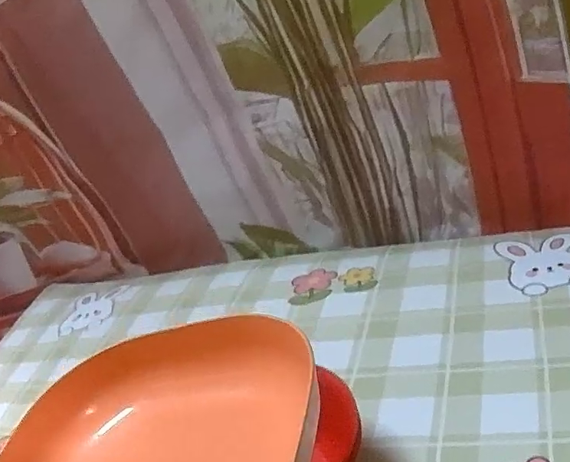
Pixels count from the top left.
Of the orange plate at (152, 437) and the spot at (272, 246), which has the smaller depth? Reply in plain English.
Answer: Should be the orange plate at (152, 437).
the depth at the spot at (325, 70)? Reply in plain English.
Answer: 20 in from the camera.
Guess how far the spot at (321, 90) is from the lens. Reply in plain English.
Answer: Close to 20 in.
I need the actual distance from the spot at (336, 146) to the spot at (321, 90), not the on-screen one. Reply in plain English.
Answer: My estimate is 2 in.
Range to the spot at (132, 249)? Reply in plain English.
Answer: It's 27 in away.
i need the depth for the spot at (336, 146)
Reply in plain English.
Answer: It's 21 in away.
